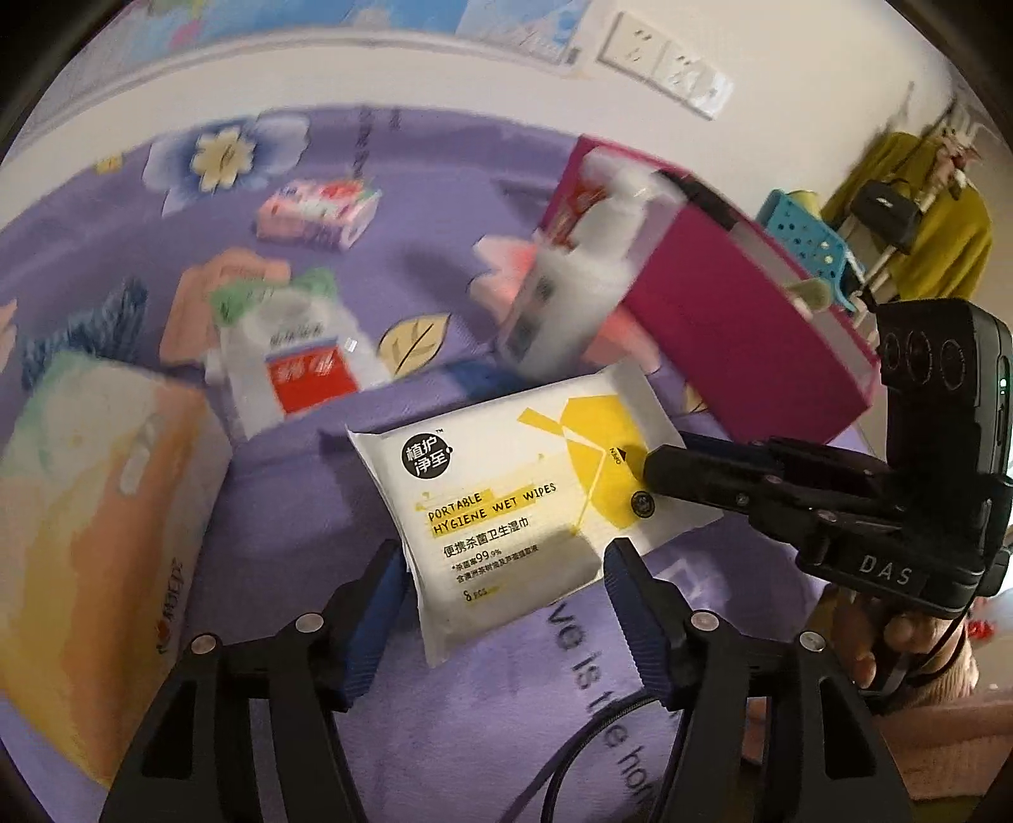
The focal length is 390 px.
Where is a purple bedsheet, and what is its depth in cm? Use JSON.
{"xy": [306, 464], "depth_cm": 14.0}
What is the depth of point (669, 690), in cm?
6.2
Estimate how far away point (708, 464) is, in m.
0.127
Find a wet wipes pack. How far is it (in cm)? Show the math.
Position in the image: (526, 482)
Edge pixels: (507, 396), (574, 590)
Size in pixels = √((574 − 507)² + (590 − 396)²) = 205 px
Physical size ≈ 7.3 cm
Distance from the camera = focal length × physical size ÷ size in pixels = 390 × 7.3 ÷ 205 = 13.9 cm
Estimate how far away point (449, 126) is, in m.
0.303
